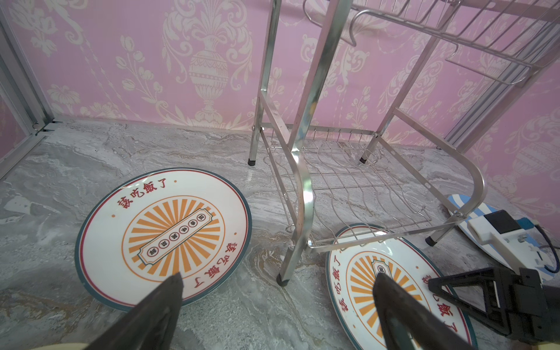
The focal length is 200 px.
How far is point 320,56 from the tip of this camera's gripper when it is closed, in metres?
0.153

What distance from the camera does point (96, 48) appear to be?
0.362m

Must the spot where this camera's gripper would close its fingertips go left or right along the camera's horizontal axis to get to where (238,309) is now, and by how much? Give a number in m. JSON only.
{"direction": "left", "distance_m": 0.046}

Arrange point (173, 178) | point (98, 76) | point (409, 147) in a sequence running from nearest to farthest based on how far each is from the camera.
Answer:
1. point (173, 178)
2. point (98, 76)
3. point (409, 147)

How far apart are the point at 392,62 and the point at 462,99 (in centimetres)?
35.5

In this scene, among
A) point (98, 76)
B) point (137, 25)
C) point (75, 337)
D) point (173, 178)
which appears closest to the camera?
point (75, 337)

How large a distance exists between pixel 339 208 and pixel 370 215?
0.221 ft

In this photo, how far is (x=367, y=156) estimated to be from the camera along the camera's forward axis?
1.722 feet

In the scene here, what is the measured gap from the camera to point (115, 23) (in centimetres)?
34.6

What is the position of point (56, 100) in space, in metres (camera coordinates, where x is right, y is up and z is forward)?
(-0.454, 0.137, 0.400)

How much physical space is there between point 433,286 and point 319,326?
0.189 m

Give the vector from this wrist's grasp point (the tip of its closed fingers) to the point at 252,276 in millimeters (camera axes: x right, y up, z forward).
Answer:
(-34, -78, 162)

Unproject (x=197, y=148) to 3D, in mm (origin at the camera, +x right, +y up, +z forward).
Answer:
(-170, 48, 415)

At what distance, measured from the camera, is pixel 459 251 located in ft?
1.254

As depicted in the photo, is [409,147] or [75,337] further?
[409,147]

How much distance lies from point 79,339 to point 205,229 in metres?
0.146

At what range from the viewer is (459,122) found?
0.731 meters

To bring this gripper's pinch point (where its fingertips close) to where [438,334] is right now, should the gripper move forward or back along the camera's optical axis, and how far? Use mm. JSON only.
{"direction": "back", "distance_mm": 34}

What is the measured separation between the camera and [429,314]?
6.8 cm

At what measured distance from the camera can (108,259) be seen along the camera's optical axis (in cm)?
22.3

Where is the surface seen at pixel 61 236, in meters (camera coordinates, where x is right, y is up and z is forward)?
(-0.263, -0.073, 0.237)

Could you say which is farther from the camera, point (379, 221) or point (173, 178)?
point (379, 221)

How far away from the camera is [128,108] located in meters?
0.439

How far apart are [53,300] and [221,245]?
16.6 cm

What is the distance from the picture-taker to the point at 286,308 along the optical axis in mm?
241

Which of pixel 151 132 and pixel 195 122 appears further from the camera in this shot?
pixel 195 122

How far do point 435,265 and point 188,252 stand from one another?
1.246ft
